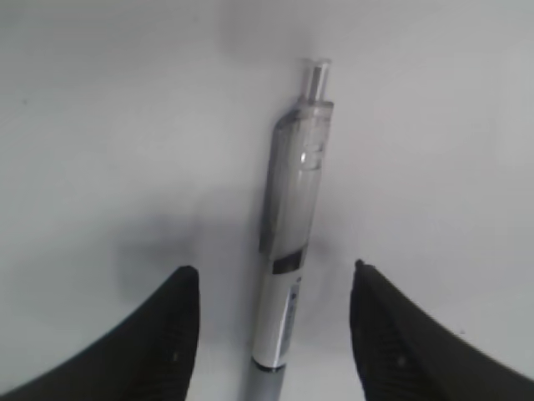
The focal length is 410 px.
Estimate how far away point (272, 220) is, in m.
0.119
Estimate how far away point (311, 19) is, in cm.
11.1
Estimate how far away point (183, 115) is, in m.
0.117
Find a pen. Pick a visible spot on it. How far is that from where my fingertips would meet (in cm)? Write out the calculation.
Where the fingertips would meet: pixel (275, 295), depth ≈ 12.0 cm
Pen: pixel (294, 226), depth ≈ 11.9 cm
Forward = object depth − fingertip depth = 11.9 − 12.0 = -0.1 cm
Right of the fingertips ≈ 0.6 cm
Down from the fingertips ≈ -2.0 cm
Straight-line distance = √(forward² + right² + down²) = √((-0.1)² + 0.6² + (-2.0)²) = 2.1 cm
